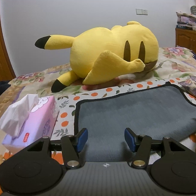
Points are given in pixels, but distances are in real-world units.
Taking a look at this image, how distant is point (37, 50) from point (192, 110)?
168.8 cm

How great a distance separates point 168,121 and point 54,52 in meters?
1.538

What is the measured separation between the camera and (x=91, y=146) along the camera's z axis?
17.6cm

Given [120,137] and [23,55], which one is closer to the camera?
[120,137]

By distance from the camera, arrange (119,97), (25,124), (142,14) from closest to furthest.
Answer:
(25,124) < (119,97) < (142,14)

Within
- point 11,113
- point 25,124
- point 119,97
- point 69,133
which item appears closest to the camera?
point 11,113

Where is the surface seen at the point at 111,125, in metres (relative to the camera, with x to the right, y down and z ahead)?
(0.028, 0.055, 0.218)

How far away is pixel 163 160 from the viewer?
0.172 ft

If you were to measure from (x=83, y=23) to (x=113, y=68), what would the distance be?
1.224m

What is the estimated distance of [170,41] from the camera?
1349 mm

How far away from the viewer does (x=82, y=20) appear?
3.828 feet

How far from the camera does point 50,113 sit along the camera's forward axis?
0.250m

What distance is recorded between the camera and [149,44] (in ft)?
1.235

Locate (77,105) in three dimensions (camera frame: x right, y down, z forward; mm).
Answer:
(-53, 19, 280)

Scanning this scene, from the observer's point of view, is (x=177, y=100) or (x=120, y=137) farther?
(x=177, y=100)

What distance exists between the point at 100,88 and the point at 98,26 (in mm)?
1209

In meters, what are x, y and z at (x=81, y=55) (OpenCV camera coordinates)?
(-0.061, -0.152, 0.383)

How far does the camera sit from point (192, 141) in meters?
0.152

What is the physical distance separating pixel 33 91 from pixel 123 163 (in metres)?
0.575

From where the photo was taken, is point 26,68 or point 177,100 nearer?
point 177,100

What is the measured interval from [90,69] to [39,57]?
1.346 meters

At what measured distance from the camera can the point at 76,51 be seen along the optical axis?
1.275 feet

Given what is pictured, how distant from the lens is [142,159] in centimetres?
5.8
